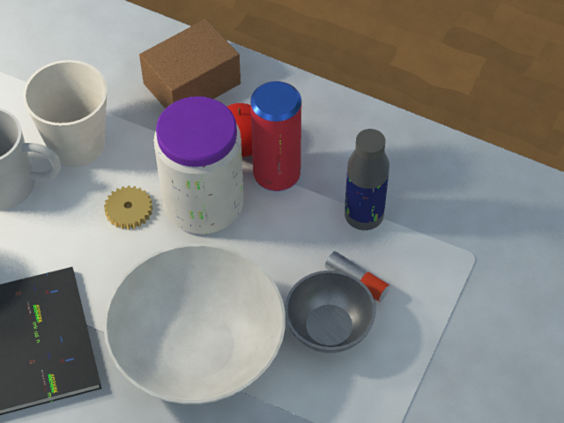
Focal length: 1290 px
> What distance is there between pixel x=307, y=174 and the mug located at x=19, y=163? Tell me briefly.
About 32 cm.
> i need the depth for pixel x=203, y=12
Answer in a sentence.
It's roughly 281 cm from the lens.
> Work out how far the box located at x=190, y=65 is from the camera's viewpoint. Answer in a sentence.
I'd estimate 146 cm.
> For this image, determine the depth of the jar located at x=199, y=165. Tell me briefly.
129 cm, roughly.
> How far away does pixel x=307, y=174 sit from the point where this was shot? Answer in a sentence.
Its depth is about 144 cm.
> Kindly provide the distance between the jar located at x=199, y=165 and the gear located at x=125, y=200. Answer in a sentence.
It's about 15 cm.
